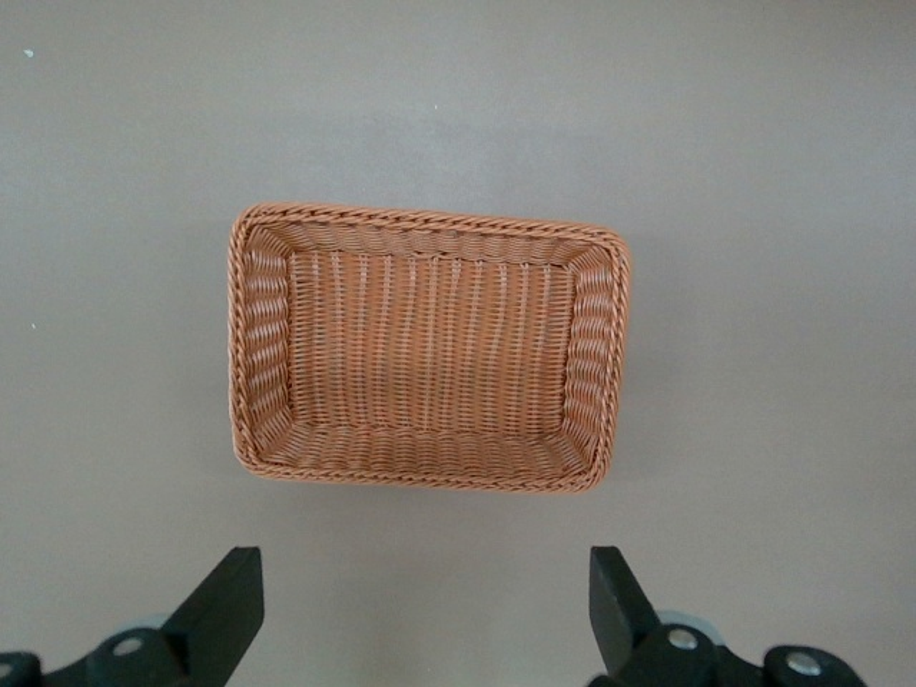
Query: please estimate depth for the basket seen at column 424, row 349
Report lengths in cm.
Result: around 54 centimeters
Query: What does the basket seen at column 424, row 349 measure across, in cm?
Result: around 24 centimeters
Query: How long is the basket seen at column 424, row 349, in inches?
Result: around 13 inches
